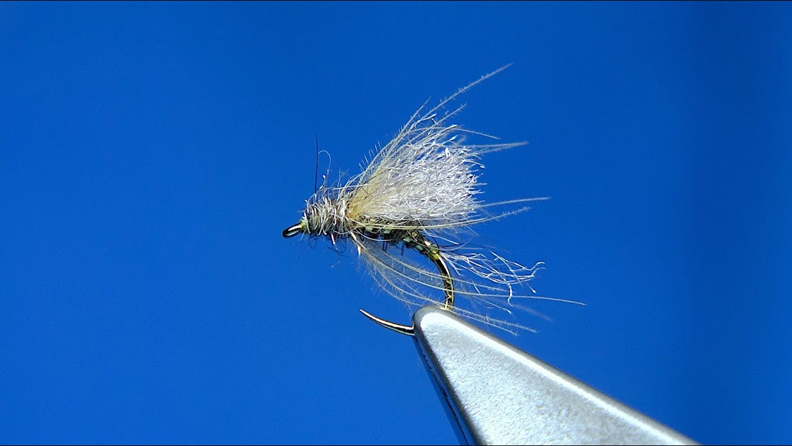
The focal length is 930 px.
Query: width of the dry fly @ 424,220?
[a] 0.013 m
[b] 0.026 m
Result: [a] 0.013 m
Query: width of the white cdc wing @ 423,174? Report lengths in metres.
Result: 0.007 m
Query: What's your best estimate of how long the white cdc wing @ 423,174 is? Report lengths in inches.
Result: 0.5 in
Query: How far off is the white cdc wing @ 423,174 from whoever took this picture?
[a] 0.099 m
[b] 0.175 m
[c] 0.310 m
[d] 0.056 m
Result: [d] 0.056 m
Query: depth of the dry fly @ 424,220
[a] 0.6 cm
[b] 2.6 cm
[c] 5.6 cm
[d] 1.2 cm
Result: [c] 5.6 cm
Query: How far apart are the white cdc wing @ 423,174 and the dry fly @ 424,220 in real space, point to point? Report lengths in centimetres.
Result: 0.3 cm
